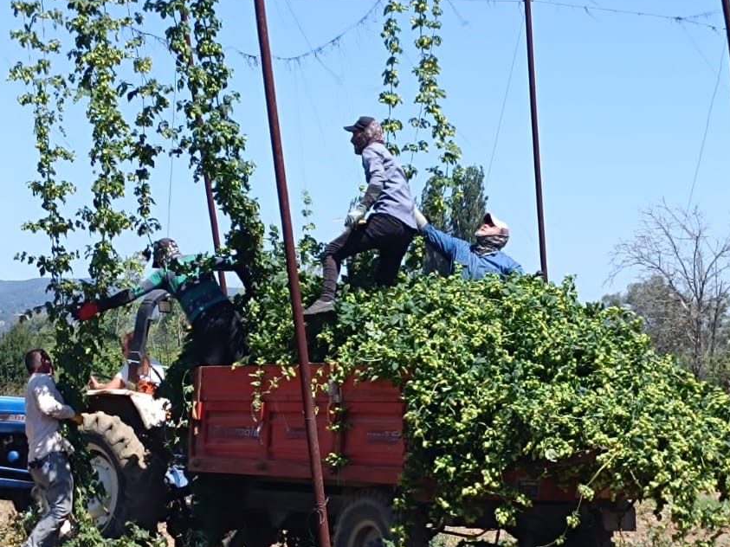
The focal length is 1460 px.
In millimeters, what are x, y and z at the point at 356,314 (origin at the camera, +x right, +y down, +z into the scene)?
(-60, 286, 10135)

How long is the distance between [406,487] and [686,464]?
1770 mm

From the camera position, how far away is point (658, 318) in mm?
41663

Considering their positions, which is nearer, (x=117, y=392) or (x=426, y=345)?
(x=426, y=345)

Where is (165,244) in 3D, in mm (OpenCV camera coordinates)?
(-1597, -230, 11817)

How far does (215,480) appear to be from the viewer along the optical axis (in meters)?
11.4

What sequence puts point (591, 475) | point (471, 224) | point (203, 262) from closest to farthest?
point (591, 475) < point (203, 262) < point (471, 224)

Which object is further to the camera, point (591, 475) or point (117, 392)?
point (117, 392)

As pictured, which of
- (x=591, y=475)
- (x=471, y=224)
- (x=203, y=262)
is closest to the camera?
(x=591, y=475)

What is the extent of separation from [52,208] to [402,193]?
3.30 m

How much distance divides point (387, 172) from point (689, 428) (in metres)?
3.28

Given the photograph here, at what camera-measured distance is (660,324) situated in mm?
41155

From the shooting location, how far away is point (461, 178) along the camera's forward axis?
42.7ft

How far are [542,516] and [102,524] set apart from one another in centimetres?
428

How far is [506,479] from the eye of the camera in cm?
865

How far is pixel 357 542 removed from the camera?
9.81m

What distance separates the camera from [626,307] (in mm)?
9554

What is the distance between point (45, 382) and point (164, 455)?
44.6 inches

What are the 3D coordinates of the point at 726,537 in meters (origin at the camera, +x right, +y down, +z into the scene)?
(3.38, 2.46, 13.48)

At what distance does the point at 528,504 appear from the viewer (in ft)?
28.1

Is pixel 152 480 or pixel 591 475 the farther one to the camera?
pixel 152 480

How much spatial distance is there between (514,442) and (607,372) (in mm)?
746

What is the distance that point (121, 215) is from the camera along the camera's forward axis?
39.9ft
